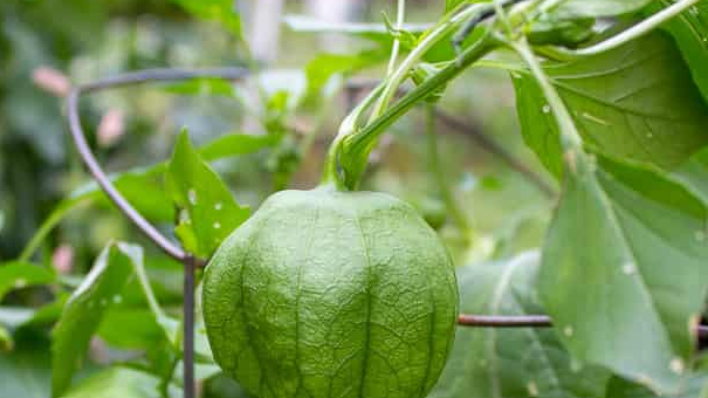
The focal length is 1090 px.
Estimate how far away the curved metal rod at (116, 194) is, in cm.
46.4
